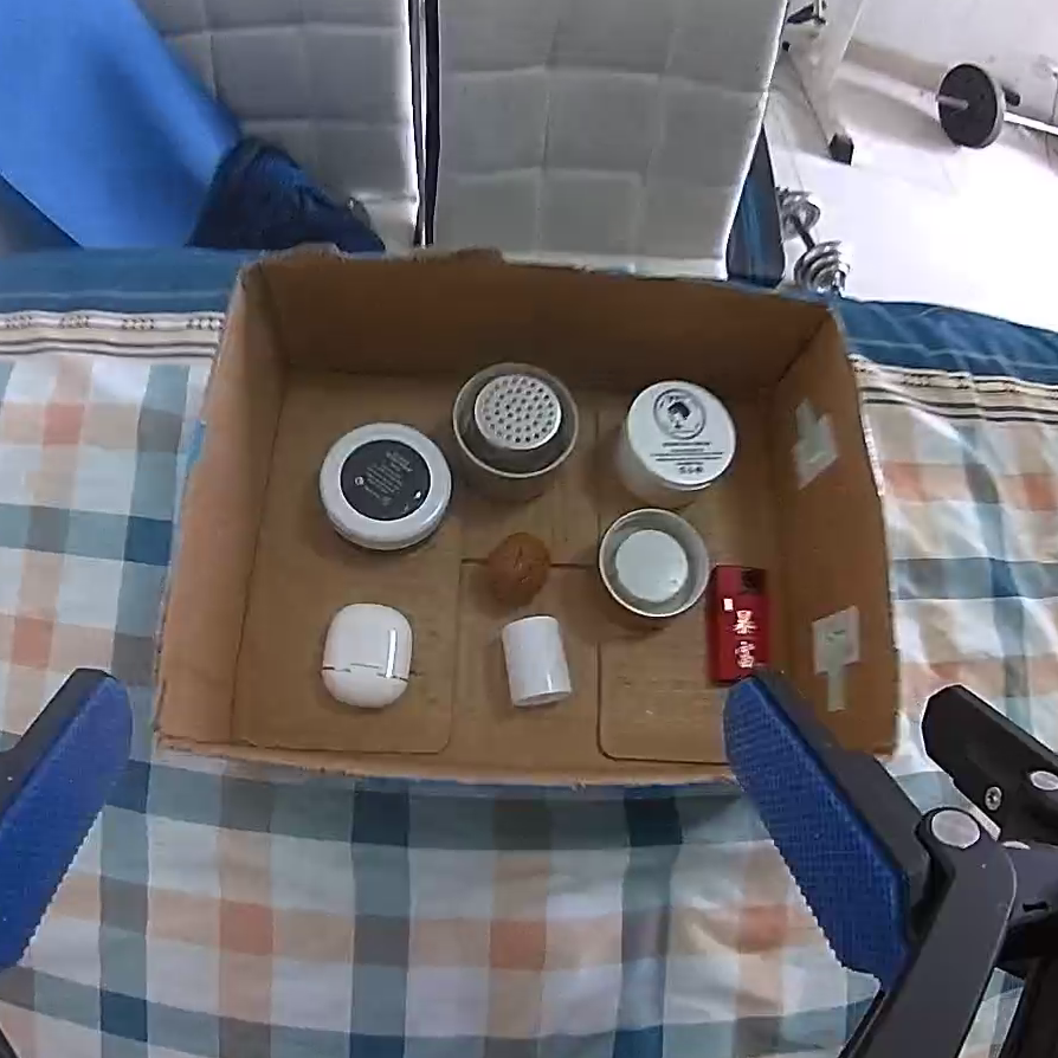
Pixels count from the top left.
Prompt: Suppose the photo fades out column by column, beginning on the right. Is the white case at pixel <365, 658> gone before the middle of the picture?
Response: No

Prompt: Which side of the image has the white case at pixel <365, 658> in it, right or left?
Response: Left

